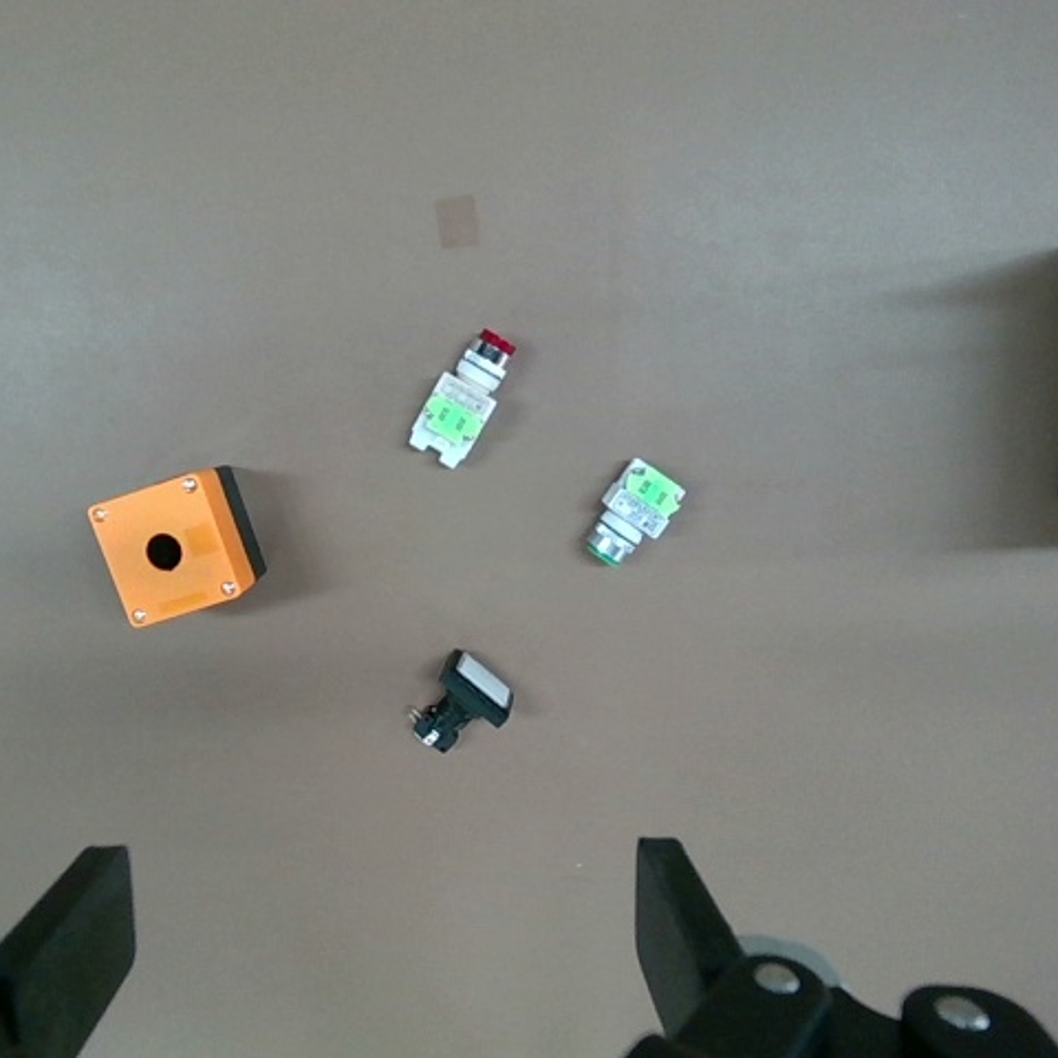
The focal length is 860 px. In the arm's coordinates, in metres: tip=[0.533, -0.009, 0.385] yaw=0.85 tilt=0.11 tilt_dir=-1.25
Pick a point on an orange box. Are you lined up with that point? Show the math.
Orange box: at (179, 541)
Spot straight below the gripper: (462, 522)
Gap right in the picture ≈ -0.160 m
Gap up in the picture ≈ 0.002 m
Picture right, in the arm's axes = (cos(yaw), sin(yaw)) = (cos(0.85), sin(0.85)) = (0.660, 0.751)
Picture up, in the arm's axes = (-sin(yaw), cos(yaw)) = (-0.751, 0.660)
Move = gap right × picture right + gap up × picture up = -0.160 × (0.660, 0.751) + 0.002 × (-0.751, 0.660) = (-0.107, -0.119) m
Goal = tip + move = (0.533, -0.009) + (-0.107, -0.119) = (0.426, -0.128) m
Length of the move = √((-0.107)² + (-0.119)²) = 0.160 m
Lined up (within 0.02 m)? 0.160 ≥ 0.02, so no
